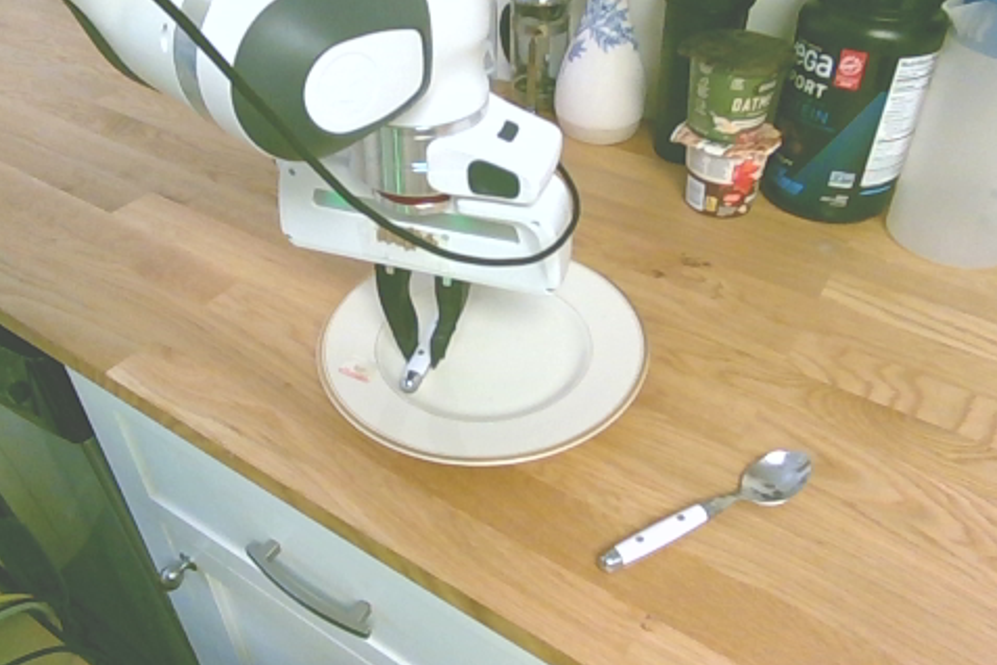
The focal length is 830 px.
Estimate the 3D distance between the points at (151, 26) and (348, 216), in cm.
18.3
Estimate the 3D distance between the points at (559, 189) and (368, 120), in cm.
15.3
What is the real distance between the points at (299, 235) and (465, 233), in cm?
12.3
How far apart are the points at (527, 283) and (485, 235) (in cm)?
4.3
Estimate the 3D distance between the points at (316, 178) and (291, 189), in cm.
2.3
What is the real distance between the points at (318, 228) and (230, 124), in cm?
16.8
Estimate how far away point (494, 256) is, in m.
0.53
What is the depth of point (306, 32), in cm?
35.7
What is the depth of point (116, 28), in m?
0.41
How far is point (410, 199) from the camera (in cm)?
50.8
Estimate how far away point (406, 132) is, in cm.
46.4
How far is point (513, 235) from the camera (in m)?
0.52
